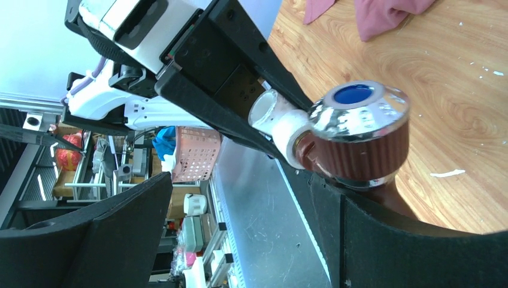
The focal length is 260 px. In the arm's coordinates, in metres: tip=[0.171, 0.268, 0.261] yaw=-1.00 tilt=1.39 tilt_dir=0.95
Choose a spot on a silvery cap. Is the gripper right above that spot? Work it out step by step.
Silvery cap: at (360, 135)
Going straight down, the gripper lands at: (466, 194)
Gap right in the image ~ 0.076 m (measured in the arm's xy plane; from this camera angle, the point appears left of the landing spot)
Gap up in the image ~ 0.005 m
Image right, in the arm's axes = (cos(yaw), sin(yaw)) = (cos(-1.00), sin(-1.00)) = (0.540, -0.841)
Image up, in the arm's axes = (-sin(yaw), cos(yaw)) = (0.841, 0.540)
Move = gap right * image right + gap up * image up = 0.076 * (0.540, -0.841) + 0.005 * (0.841, 0.540) = (0.045, -0.061) m
Target = tip + move = (0.171, 0.268) + (0.045, -0.061) = (0.216, 0.207) m
Distance to move = sqrt(0.045**2 + (-0.061)**2) = 0.076 m
Lined up (within 0.02 m)? 0.076 >= 0.02, so no
